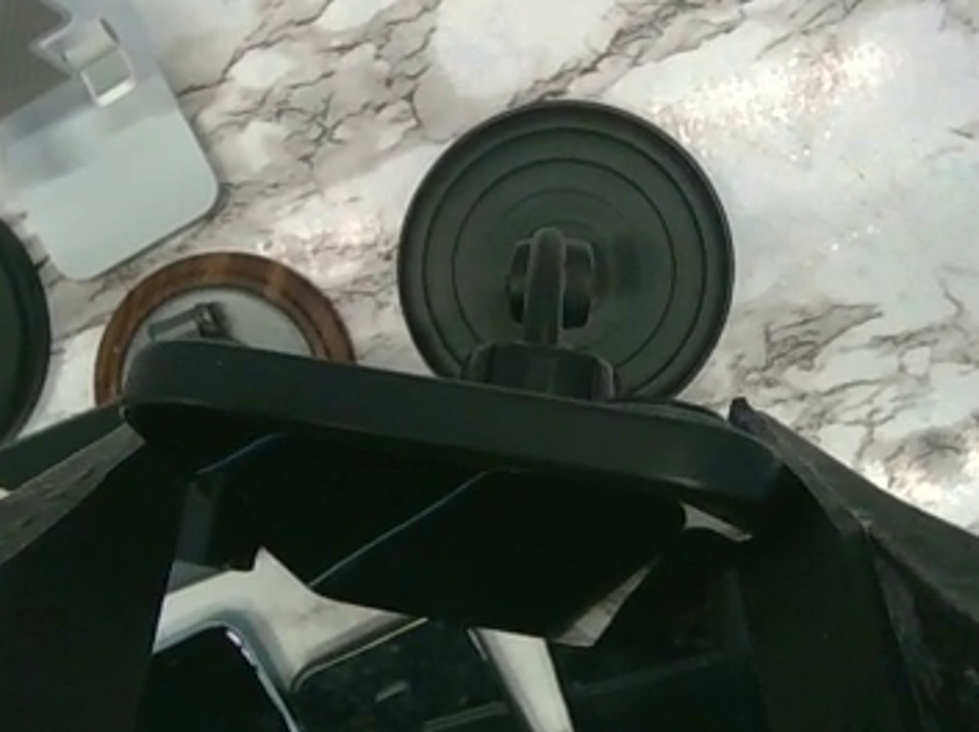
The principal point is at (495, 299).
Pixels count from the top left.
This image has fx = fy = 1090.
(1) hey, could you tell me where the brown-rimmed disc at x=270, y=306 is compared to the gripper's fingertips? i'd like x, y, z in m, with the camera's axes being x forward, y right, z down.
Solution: (0.225, -0.071, -0.017)
